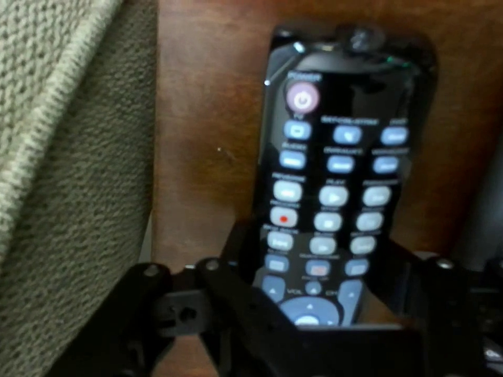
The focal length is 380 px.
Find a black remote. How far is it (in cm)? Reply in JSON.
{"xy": [351, 80], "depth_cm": 10.5}
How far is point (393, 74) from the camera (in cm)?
10.5
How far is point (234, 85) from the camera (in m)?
0.14
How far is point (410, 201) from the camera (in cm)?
15.3
